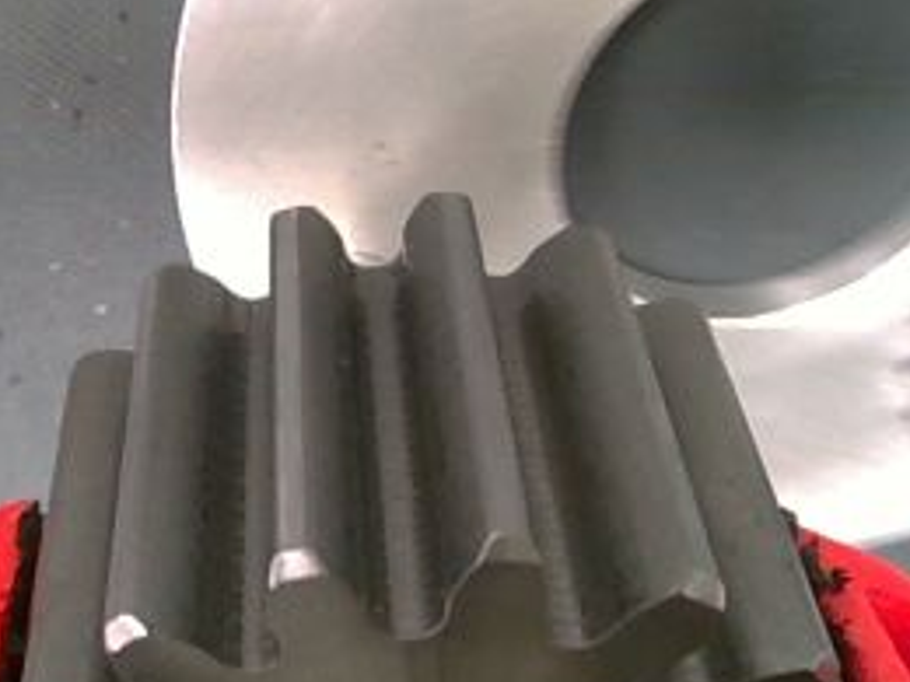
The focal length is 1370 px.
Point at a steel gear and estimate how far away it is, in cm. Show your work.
Pixel: (428, 613)
Edges: (29, 641), (802, 571)
Apparent span = √((802 - 29)² + (641 - 571)²) = 776 px
Actual span ≈ 4.3 cm
Distance from the camera = focal length × actual span / apparent span = 1370 × 4.3 / 776 = 7.6 cm
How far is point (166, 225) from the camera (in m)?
0.168
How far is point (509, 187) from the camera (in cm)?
16.3
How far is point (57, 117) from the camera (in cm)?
16.0
